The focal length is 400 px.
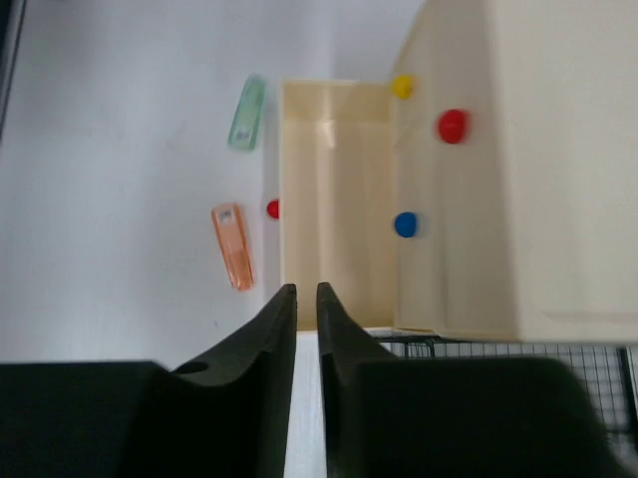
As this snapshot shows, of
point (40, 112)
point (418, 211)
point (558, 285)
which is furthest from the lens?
point (40, 112)

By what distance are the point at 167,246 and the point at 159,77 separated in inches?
7.20

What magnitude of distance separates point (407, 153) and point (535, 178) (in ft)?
0.46

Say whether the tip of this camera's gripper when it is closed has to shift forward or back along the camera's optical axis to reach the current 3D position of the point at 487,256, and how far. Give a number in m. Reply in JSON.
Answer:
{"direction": "forward", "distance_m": 0.030}

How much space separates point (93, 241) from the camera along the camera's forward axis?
37.2 cm

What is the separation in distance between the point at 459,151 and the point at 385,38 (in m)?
0.31

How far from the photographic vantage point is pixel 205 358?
0.269 ft

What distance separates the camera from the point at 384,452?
1.16 inches

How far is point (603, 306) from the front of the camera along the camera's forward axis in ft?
0.53

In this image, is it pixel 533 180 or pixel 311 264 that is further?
pixel 311 264

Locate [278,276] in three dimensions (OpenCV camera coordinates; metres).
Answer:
(-0.041, 0.034, 0.386)

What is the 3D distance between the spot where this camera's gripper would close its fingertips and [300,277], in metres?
0.23

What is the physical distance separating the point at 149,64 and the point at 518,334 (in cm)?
43.1

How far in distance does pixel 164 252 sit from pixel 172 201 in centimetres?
5.1

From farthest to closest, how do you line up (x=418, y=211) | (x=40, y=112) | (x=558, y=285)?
1. (x=40, y=112)
2. (x=418, y=211)
3. (x=558, y=285)

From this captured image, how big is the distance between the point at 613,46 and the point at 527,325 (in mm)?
146

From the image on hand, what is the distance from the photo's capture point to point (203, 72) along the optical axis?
42.0 cm

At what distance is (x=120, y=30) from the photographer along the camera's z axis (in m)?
0.42

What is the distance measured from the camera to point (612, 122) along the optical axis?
180mm

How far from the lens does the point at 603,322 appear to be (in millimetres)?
159

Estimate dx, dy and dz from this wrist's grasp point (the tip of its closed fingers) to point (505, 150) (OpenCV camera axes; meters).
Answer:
(0.086, -0.059, 0.022)

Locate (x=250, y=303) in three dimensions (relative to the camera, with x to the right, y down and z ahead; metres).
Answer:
(-0.067, 0.059, 0.378)

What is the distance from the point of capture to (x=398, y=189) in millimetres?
322

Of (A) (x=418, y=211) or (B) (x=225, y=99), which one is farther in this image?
(B) (x=225, y=99)

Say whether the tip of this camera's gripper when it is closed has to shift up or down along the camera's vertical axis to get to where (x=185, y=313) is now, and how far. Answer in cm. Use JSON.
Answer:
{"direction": "down", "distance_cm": 4.8}

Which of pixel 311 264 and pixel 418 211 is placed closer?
pixel 418 211

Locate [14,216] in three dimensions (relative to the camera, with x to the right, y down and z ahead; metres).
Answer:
(-0.289, -0.024, 0.368)
